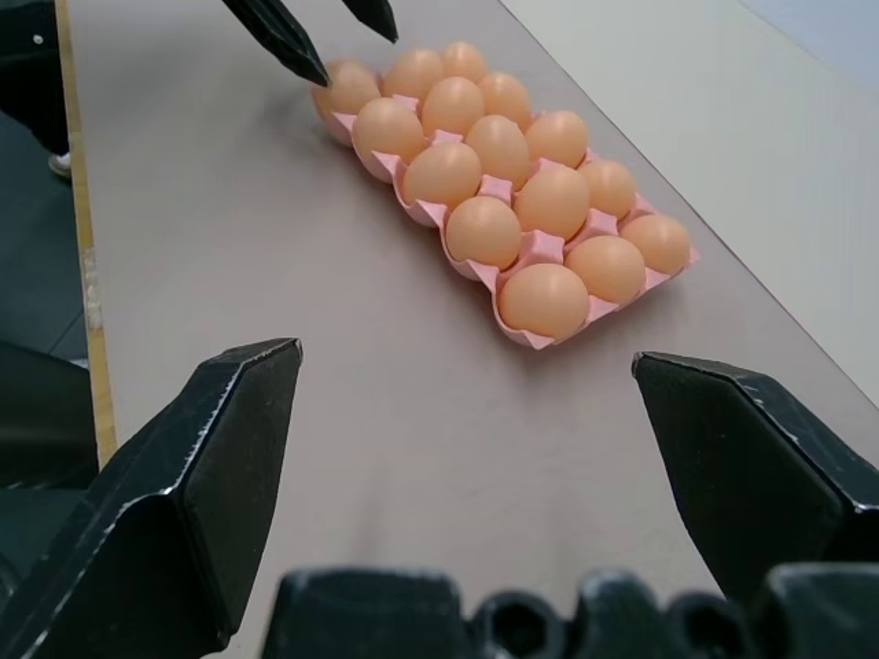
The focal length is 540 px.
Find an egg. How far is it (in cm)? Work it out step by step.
Position in the image: (544, 298)
Edge pixels: (502, 288), (589, 310)
Span in pixels = √((589 − 502)² + (310 − 288)²) = 90 px
True span ≈ 4.2 cm
Distance from the camera = focal length × true span ÷ span in pixels = 540 × 4.2 ÷ 90 = 25.2 cm
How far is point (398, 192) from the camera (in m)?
0.29
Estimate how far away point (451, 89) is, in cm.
33.3
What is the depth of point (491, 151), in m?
0.31
